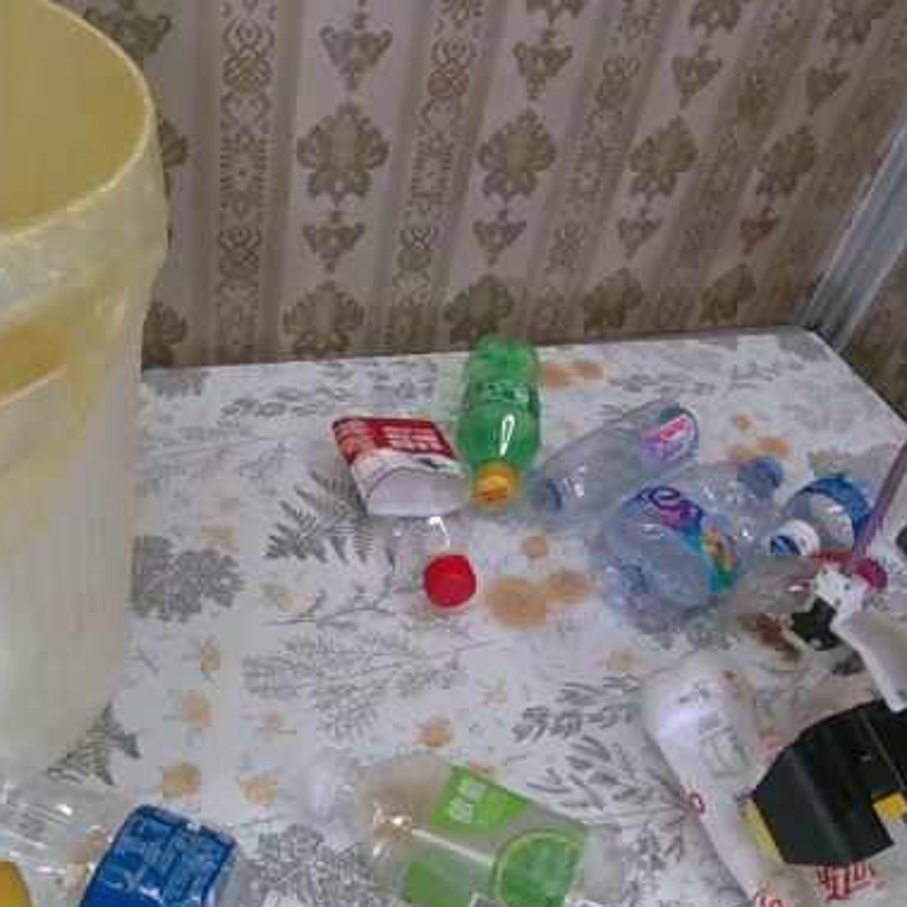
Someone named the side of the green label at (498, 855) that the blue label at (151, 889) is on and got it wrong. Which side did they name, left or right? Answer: right
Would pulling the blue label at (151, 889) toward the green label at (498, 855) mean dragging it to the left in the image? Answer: no
